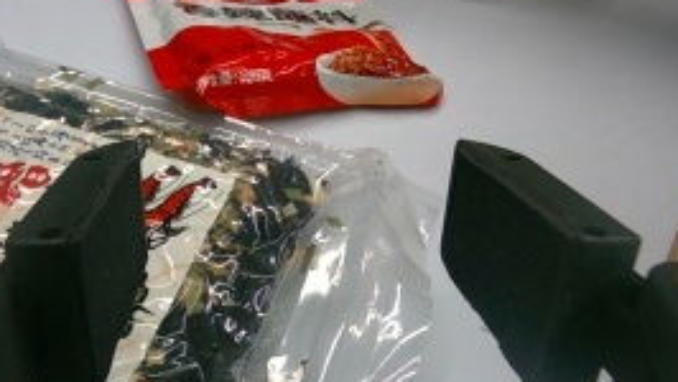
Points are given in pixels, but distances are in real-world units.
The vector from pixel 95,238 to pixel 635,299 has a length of 0.077 m.
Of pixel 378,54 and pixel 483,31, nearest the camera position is pixel 378,54.
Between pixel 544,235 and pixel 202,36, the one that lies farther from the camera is pixel 202,36.
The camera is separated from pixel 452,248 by 0.112 m.
